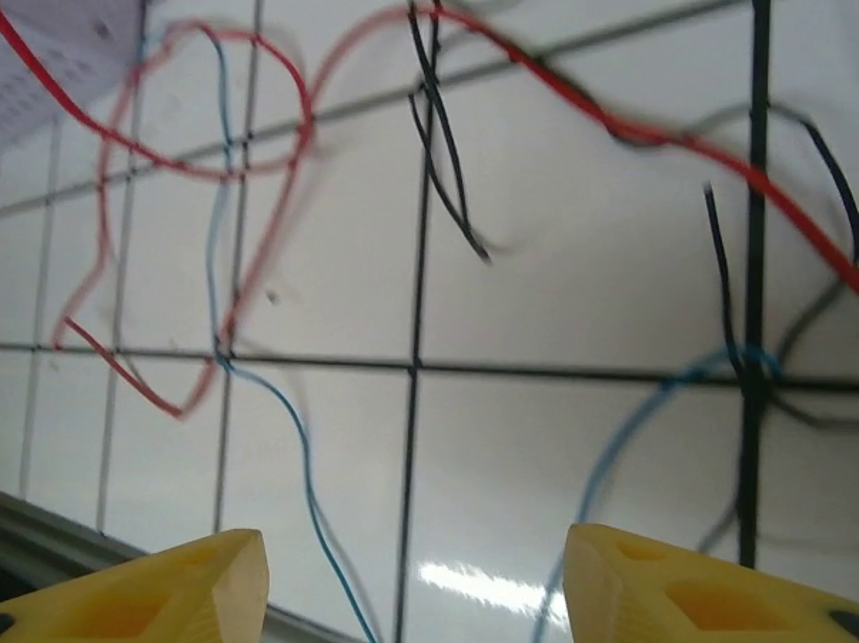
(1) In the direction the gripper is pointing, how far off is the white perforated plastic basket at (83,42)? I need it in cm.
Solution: 26.0 centimeters
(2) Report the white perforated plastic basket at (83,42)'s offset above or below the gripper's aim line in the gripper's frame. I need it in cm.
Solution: 8.5 centimeters up
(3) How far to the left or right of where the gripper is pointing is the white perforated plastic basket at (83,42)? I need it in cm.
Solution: 16.8 centimeters to the left
